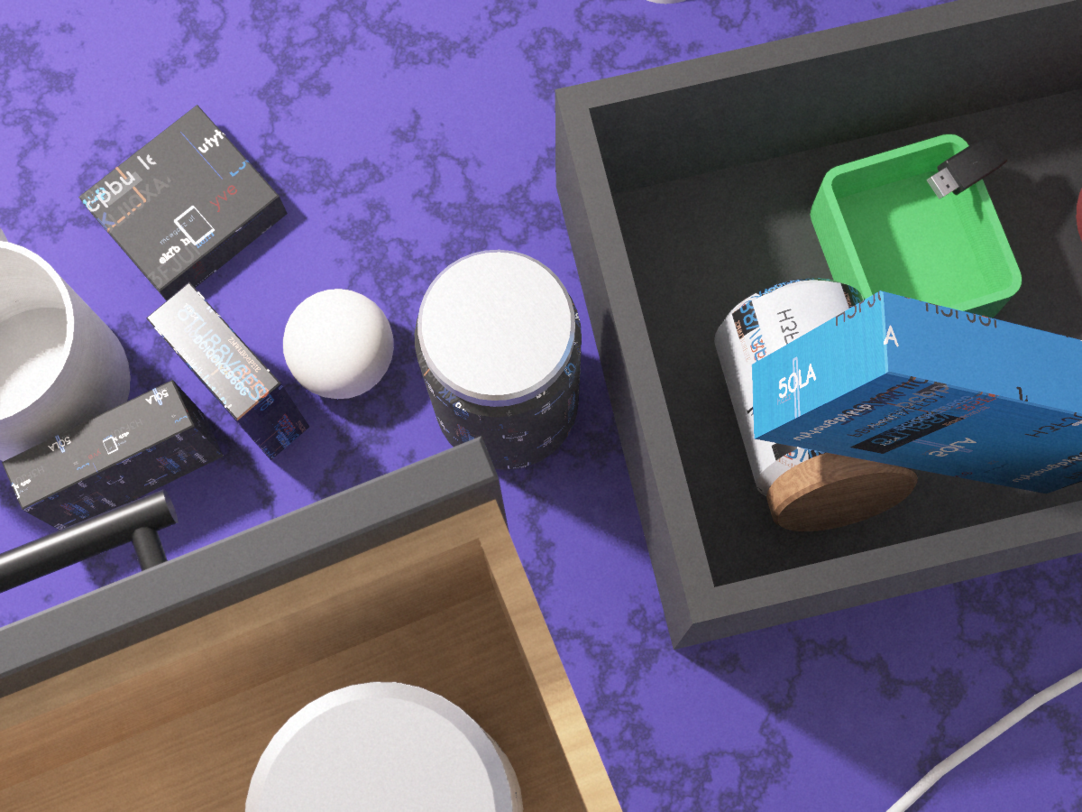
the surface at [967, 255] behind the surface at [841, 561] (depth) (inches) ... 6.1
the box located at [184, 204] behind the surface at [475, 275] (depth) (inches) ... 5.2
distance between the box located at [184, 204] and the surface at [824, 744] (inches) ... 17.1
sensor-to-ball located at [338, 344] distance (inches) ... 30.8
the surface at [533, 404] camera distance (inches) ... 27.8
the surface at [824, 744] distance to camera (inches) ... 31.0
